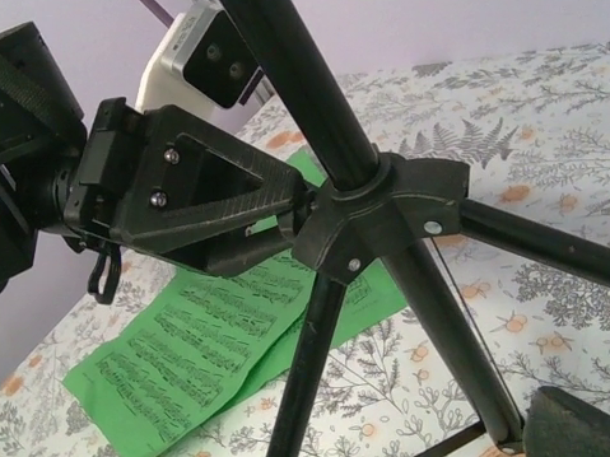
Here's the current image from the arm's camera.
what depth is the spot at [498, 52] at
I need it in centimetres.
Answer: about 65.7 cm
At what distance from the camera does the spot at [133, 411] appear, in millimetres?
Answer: about 505 mm
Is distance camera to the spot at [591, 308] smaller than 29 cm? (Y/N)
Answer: N
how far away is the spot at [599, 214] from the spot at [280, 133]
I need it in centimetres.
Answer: about 47.1 cm
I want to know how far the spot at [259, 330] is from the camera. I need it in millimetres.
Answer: about 506 mm
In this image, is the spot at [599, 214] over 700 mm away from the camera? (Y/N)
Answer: N
